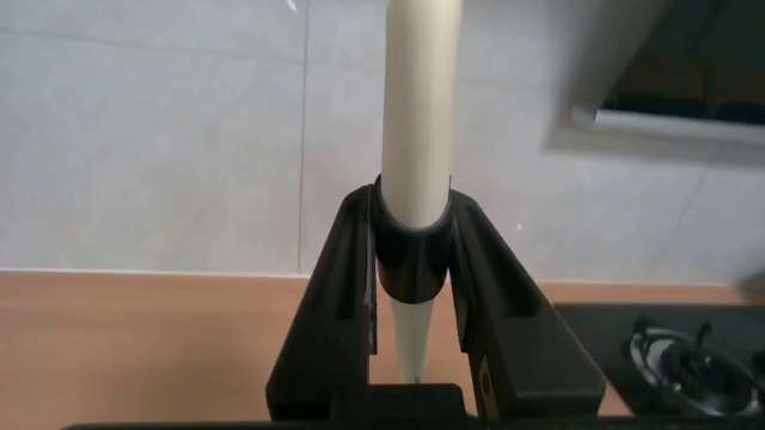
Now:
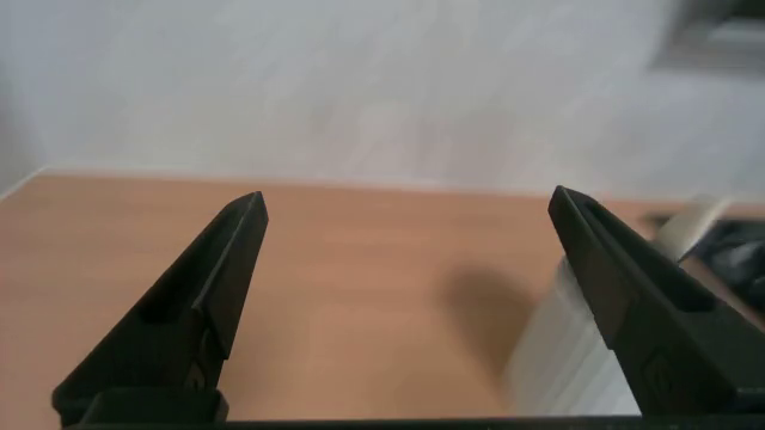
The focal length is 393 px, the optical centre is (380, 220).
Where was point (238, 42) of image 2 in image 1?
[53, 109]
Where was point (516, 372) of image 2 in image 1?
out of view
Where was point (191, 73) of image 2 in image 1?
out of view
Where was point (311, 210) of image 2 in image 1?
[145, 306]
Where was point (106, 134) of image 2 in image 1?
out of view
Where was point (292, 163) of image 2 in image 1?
[140, 243]
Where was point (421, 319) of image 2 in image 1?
out of view
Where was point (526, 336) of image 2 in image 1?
out of view
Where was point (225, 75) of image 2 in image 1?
[41, 146]
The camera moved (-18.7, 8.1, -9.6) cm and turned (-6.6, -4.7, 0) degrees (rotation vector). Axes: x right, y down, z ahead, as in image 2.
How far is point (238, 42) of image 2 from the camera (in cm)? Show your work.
Match in image 1: (53, 109)
Lens distortion: small
With the camera's turn undone = (53, 109) rotated by (6.6, 4.7, 0) degrees = (93, 67)
Parallax in x = 93 - 238 = -145 px
Pixels from centre = 93 - 380 = -287 px
Depth = (focal length · move right - pixels from centre · move ahead) / parallax = (393 · (-18.7) - (-287) · (-9.6)) / (-145) = (-7349.1 - 2755.2) / (-145) = -10104.3 / (-145) = 69.7 cm
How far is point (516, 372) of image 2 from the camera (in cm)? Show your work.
Match in image 1: out of view, so can't triangulate
Depth ≈ 43.6 cm
